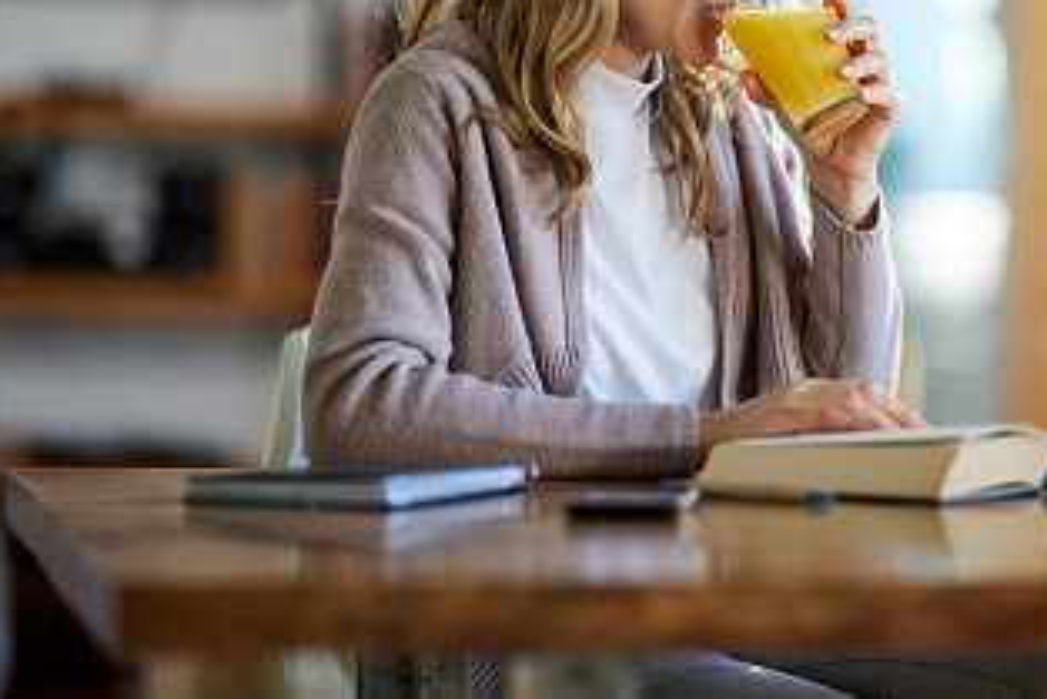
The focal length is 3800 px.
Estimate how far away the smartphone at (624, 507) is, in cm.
231.5
